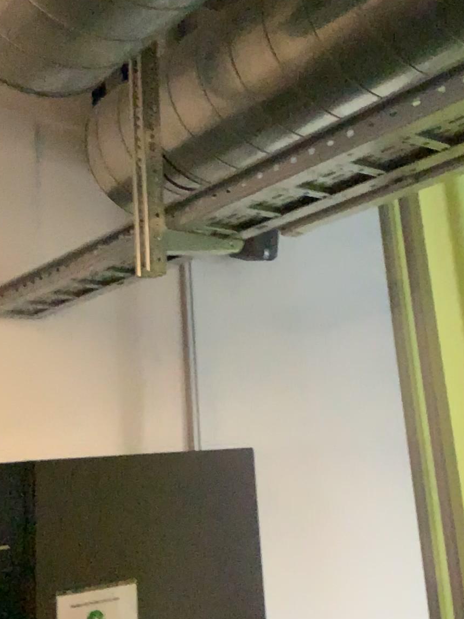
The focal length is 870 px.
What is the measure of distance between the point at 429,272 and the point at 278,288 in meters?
1.33

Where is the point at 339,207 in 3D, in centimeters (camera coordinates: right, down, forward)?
(22, -21, 179)

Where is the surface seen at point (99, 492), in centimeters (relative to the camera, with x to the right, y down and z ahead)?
(-32, 44, 218)

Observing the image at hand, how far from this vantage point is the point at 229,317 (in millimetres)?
3307

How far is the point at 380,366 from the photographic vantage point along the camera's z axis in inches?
148

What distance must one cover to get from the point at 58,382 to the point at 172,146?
111 centimetres

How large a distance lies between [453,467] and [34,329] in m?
1.38

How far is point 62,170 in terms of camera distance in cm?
289

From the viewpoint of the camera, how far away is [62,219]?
2862 mm

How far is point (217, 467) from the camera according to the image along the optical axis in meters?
2.42

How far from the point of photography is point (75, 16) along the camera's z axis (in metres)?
1.35

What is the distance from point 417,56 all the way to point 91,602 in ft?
4.68

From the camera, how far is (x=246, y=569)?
2419mm

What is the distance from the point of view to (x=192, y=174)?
2.13 m

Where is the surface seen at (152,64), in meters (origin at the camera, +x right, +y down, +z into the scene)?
(-0.19, -0.58, 2.01)

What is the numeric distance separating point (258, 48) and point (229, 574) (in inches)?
54.1

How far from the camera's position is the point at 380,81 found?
1634 mm
